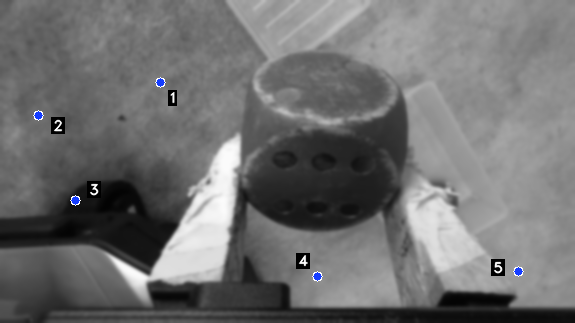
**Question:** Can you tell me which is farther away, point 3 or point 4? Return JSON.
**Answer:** {"estimate": "point 4"}

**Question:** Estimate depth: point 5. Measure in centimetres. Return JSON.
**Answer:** {"estimate_cm": 58.5}

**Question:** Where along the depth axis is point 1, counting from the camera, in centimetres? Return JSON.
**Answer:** {"estimate_cm": 49.6}

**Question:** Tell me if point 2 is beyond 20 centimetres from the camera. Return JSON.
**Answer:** {"estimate": true}

